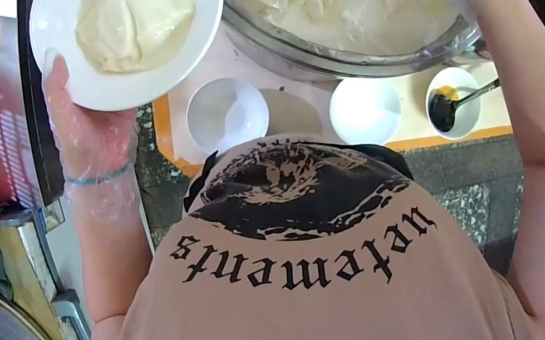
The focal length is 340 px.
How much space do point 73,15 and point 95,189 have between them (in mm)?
166

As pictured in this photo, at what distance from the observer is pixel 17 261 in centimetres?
61.8

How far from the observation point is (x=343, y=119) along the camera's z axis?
75.1 cm

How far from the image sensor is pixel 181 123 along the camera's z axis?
78.8cm

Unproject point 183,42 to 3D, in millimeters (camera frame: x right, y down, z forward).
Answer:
(-76, -110, 273)

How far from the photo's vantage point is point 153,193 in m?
1.454

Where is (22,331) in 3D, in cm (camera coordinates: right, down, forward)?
(-62.5, 43.7, 63.2)

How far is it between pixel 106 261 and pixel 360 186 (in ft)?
0.812

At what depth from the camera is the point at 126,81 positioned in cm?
27.2

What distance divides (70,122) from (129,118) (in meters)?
0.066

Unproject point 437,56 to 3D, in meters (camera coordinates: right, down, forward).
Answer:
(0.184, -0.121, 0.332)

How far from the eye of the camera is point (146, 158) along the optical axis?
4.601 feet

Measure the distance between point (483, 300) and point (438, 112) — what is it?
2.216 feet

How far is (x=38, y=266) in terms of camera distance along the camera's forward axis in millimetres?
641

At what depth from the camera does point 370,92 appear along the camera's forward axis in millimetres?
768

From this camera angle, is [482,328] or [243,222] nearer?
[482,328]

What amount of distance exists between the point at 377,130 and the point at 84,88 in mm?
652

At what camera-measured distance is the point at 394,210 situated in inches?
9.52

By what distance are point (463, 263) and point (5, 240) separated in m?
0.845
